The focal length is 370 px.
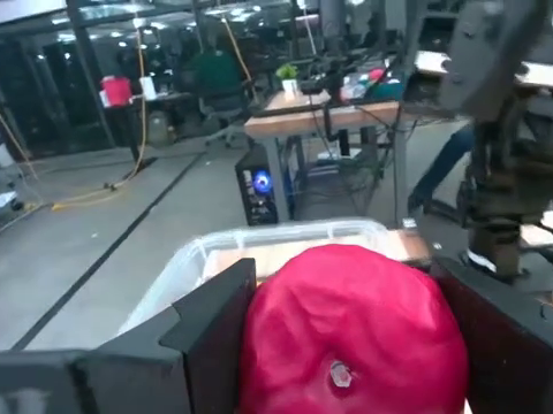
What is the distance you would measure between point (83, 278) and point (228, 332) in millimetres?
2684

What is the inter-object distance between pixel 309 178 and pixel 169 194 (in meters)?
1.411

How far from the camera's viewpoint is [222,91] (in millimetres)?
3872

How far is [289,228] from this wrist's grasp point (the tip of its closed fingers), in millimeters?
236

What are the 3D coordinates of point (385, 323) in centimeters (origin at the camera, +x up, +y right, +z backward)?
(-2.5, 2.3, -7.8)

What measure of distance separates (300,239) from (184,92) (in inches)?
153.33

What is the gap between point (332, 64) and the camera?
1.767 m

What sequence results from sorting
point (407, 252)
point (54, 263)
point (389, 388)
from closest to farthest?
point (389, 388) < point (407, 252) < point (54, 263)

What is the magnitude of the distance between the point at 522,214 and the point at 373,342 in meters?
0.366

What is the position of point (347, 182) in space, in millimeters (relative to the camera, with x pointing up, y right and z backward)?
(188, 544, -2808)

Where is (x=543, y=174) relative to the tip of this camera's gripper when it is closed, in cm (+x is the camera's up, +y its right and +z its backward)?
(4.6, 18.5, -16.0)

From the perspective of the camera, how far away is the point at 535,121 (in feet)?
0.610

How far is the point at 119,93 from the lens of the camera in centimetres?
393.0

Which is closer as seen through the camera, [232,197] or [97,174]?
[232,197]

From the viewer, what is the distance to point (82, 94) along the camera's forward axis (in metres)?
4.644

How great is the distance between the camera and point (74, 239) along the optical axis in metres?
3.032

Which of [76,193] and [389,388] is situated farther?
[76,193]

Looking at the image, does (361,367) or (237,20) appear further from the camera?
(237,20)

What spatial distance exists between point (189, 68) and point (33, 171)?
2659mm

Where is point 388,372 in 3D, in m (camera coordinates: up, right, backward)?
(-0.035, 0.024, -0.076)

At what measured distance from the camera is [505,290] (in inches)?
3.19

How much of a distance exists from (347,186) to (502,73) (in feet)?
8.679

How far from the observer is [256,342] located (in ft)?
0.274

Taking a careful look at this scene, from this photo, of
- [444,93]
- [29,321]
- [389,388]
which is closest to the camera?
[389,388]

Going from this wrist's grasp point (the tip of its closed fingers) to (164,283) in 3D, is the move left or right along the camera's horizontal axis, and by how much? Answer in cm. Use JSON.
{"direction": "left", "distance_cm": 10.8}

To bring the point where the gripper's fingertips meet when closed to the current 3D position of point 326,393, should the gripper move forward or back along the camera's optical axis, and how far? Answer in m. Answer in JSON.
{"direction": "back", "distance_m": 0.030}

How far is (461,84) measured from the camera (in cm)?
17.5
